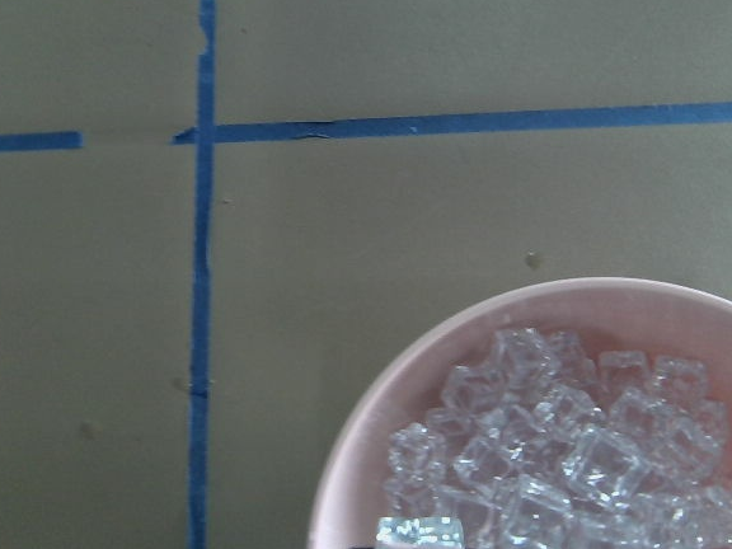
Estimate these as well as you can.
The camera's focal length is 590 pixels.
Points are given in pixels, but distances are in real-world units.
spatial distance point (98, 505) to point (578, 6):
36.4cm
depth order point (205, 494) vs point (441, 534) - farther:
Point (205, 494)
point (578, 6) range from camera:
30.4cm
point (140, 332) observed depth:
31.8cm
